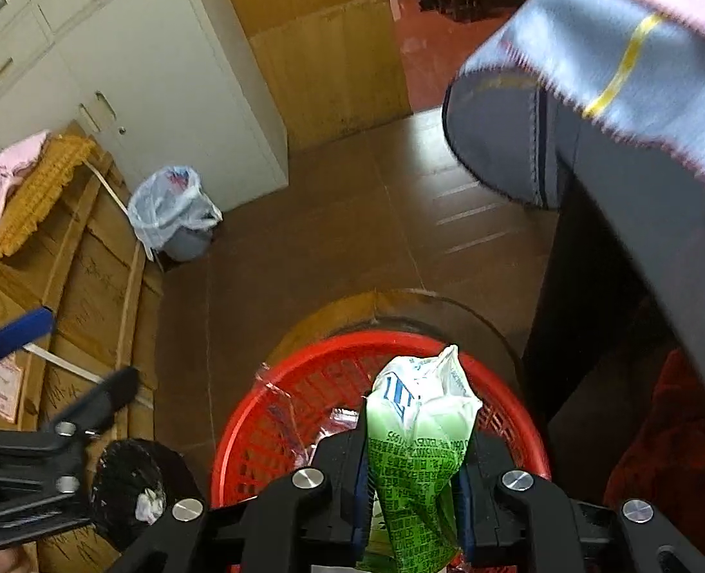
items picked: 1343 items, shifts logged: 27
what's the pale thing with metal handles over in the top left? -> it's a white cabinet with doors and drawers.
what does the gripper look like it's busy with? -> it seems to be holding a crumpled wrapper over a container, maybe to drop it in or lift it out.
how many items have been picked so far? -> 1343 items
Tell me the distance from the viewpoint to the red lattice basket @ x=282, y=419. -> 27.0 centimeters
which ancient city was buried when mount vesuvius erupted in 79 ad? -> pompeii
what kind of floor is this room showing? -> it's a shiny brown tiled floor.
